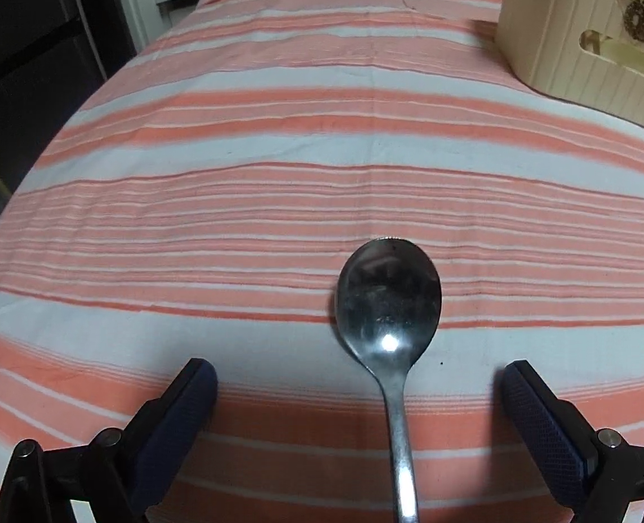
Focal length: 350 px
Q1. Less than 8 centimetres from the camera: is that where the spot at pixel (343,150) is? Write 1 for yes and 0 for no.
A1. 0

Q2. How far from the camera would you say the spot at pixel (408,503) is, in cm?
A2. Roughly 8 centimetres

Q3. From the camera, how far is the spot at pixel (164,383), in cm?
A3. Roughly 11 centimetres

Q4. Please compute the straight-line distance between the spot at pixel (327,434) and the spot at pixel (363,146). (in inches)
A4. Roughly 5 inches

